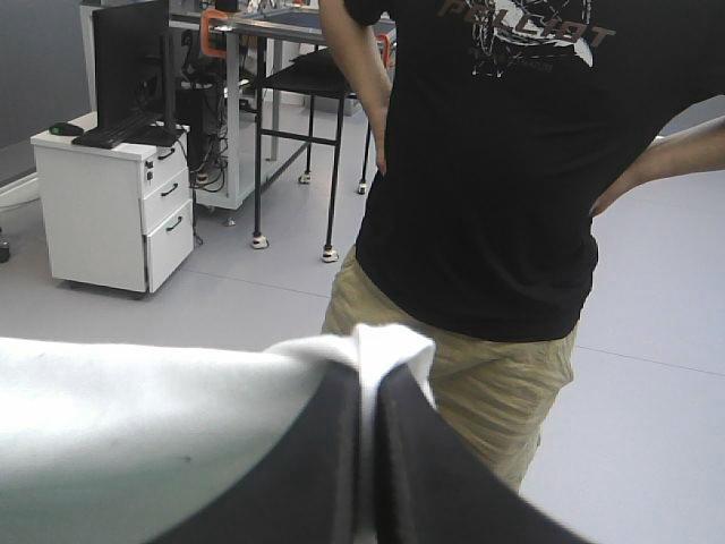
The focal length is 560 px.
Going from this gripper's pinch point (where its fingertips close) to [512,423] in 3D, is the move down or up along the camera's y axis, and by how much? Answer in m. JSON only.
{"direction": "down", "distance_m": 0.200}

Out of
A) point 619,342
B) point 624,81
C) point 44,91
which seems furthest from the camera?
point 44,91

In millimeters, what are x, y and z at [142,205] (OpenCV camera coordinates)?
(-720, -131, 1852)

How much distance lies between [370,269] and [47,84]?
3146 mm

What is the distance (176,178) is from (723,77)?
1839 mm

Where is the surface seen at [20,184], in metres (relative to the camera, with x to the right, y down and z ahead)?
(-1.700, -0.307, 2.827)

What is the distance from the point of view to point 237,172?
2.452 meters

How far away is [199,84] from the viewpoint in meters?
2.508

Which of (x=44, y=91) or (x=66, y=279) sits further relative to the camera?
(x=44, y=91)

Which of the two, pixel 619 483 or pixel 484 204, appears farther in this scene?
pixel 619 483

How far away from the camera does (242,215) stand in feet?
8.762

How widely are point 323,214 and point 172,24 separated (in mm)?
1074

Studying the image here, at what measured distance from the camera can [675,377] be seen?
1877 mm

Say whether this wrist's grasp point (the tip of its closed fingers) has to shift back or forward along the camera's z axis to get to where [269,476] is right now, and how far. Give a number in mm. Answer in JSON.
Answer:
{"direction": "back", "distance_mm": 49}

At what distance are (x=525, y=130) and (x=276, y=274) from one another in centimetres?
175.1

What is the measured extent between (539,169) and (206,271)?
1.795 meters

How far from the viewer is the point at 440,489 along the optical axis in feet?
0.233

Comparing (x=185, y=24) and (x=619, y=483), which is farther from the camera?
(x=185, y=24)

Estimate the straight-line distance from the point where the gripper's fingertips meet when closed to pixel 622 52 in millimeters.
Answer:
469

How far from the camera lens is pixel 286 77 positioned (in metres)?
2.325

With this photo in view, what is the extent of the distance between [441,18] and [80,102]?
3.504m

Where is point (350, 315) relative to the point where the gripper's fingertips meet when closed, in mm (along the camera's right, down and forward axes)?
(-16, 67, 666)

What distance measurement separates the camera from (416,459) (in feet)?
0.258

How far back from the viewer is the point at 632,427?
163.7cm

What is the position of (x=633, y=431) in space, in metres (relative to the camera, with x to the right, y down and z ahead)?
(0.784, 0.534, 1.623)

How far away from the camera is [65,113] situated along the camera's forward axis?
335.3cm

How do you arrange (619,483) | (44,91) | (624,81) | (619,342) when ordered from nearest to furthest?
(624,81)
(619,483)
(619,342)
(44,91)
